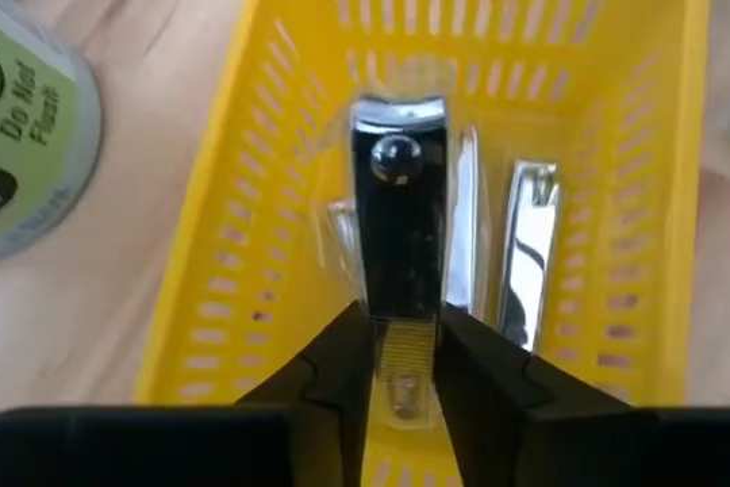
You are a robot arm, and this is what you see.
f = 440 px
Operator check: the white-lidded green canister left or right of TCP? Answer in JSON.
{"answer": "left"}
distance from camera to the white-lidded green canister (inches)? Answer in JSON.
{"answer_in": 5.5}
